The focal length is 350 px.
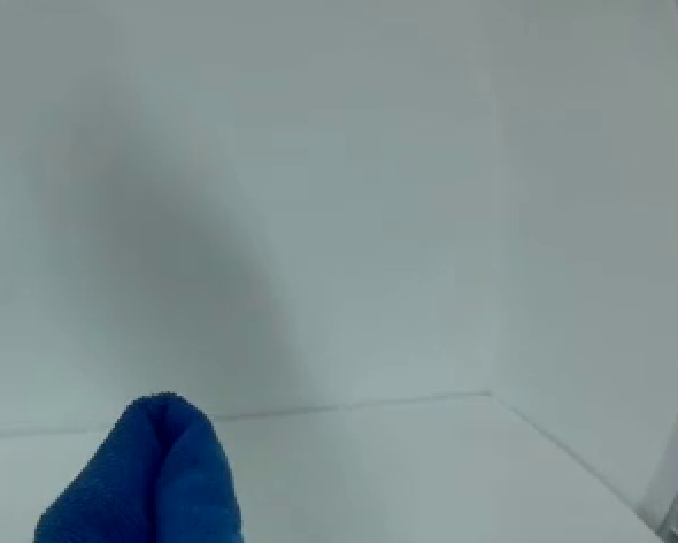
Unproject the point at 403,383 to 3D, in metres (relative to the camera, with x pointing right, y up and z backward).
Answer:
(0.093, -0.144, -0.479)

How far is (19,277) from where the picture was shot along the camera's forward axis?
326 millimetres

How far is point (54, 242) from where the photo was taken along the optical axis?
1.120 ft

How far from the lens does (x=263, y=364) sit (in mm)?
425

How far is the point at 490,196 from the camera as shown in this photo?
494 millimetres

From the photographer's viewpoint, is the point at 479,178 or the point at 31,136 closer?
the point at 31,136

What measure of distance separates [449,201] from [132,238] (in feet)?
1.272

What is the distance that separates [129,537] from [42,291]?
42.5cm

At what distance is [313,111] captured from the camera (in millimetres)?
430

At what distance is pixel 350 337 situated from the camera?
17.81 inches

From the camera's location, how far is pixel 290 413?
442mm

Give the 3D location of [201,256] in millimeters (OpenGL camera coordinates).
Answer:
(-157, 24, -398)

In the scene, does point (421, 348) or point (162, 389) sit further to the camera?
point (421, 348)

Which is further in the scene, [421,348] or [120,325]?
[421,348]

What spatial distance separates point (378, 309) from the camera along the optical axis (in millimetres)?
459

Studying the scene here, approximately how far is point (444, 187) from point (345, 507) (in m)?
0.385

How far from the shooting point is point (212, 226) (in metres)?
0.400

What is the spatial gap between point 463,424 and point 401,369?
4.20 inches

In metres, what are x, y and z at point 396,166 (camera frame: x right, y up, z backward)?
(0.071, 0.125, -0.457)

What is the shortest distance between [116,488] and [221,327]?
35.3cm

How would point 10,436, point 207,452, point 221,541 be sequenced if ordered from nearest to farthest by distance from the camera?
point 221,541 < point 207,452 < point 10,436

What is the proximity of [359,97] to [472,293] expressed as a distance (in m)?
0.274

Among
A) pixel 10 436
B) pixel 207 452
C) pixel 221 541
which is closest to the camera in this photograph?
pixel 221 541
